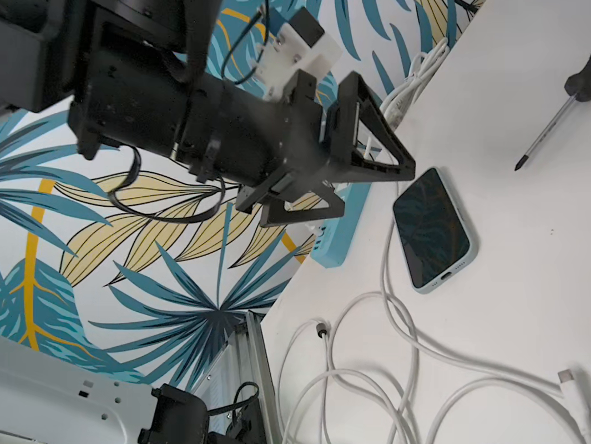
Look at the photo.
What's the distance to the point at column 233, row 113 from the camera position (centimetres)?
22.1cm
how far the point at column 233, row 113 from the point at column 175, row 271
In centimetres, please.
51.0cm
How far is the point at column 85, row 27 located from the point at column 464, row 125 (centimetres)?
39.7cm
Let me know the depth of the point at column 85, row 27. In centimetres, please.
20.3cm
Give the depth of the point at column 464, row 125 relative to the camera. In centimetres, please.
45.0cm
Work out how far the point at column 585, row 86 is from the point at column 57, row 330. In centimetres, please.
79.6cm
